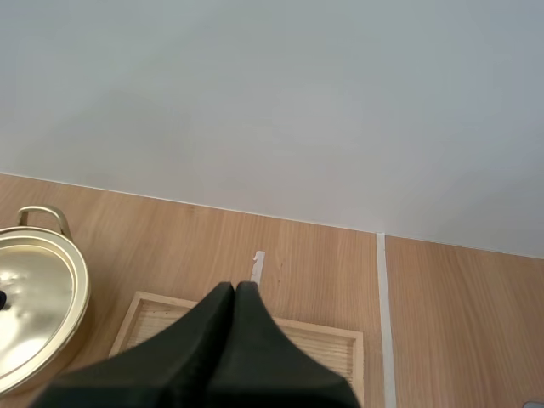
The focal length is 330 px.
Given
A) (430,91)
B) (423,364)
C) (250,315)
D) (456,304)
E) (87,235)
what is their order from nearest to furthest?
(250,315)
(430,91)
(423,364)
(456,304)
(87,235)

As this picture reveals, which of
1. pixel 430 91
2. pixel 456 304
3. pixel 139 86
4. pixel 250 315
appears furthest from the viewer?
pixel 456 304

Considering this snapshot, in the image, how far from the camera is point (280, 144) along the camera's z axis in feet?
1.196

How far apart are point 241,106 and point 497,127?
24.5 cm

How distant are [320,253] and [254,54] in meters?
0.265

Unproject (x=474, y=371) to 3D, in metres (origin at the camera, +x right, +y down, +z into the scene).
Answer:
(0.225, 0.185, 0.367)

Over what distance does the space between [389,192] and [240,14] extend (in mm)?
257

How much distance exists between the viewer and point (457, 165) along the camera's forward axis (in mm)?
351

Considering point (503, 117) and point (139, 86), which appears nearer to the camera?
point (503, 117)

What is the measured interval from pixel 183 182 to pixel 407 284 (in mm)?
325

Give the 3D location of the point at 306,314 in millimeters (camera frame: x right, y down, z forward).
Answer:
(39, 129, 394)

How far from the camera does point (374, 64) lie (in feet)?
0.904

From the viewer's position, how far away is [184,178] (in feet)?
1.440

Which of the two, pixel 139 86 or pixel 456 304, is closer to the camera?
pixel 139 86

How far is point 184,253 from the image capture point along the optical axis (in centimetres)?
43.3

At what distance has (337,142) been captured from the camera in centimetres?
35.0

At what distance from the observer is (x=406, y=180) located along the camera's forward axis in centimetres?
38.0

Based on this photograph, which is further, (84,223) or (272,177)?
(84,223)

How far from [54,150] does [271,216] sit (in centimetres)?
30.3

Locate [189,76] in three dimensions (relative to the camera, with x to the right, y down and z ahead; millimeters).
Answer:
(-81, -125, 311)

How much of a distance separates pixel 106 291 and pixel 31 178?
0.238 m

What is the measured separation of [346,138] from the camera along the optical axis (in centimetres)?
34.3

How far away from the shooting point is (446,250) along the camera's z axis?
1.512 ft
